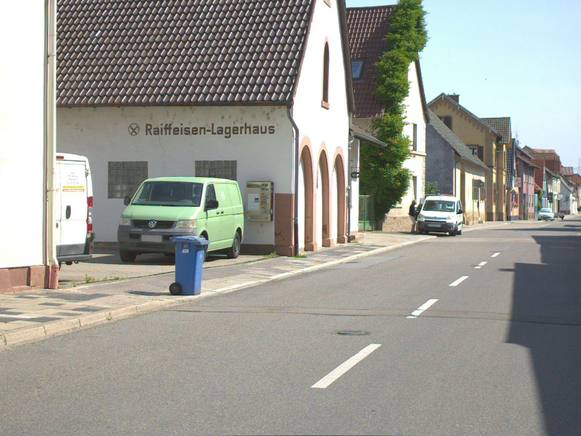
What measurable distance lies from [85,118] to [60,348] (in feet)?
73.8

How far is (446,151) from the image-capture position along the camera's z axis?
77283 millimetres

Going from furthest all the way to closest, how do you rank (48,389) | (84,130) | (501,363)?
(84,130)
(501,363)
(48,389)

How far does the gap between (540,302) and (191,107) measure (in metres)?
16.0

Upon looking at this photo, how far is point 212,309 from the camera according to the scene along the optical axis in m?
17.6

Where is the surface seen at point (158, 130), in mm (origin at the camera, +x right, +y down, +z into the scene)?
(-3585, -2350, 33797)

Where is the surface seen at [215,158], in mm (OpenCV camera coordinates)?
(-1994, -1572, 33254)

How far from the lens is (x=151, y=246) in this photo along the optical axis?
27139mm

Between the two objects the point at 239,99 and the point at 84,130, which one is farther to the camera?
the point at 84,130

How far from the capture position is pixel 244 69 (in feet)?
109

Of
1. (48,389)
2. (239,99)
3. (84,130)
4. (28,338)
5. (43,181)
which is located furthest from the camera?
(84,130)

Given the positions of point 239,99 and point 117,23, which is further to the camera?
point 117,23

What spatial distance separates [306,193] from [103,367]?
21440 millimetres

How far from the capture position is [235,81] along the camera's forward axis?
32841mm

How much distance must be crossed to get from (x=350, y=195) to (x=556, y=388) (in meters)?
32.3

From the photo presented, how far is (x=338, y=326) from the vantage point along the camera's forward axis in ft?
49.3

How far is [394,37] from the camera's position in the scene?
60214 millimetres

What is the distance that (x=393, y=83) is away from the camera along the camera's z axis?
5787 cm

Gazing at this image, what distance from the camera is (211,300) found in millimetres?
19381

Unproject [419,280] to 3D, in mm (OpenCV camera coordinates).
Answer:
(2499, 1203, 24063)

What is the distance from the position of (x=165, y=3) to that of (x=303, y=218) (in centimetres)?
841

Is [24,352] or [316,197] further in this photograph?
[316,197]

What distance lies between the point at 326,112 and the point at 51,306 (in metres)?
20.8
